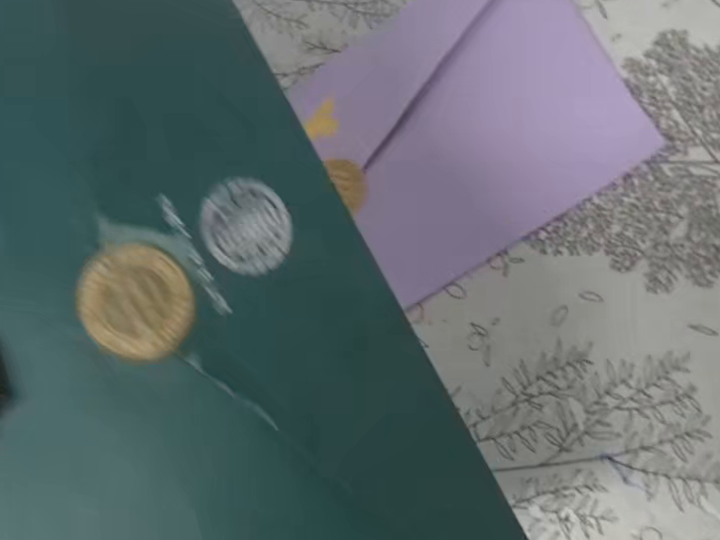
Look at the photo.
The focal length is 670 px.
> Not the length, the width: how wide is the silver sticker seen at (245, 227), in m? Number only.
0.020
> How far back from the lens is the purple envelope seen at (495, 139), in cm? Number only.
25.1
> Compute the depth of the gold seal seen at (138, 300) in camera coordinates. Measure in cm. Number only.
15.1
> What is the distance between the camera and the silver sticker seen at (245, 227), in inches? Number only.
6.0
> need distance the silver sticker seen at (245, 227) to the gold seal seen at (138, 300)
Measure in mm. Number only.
29
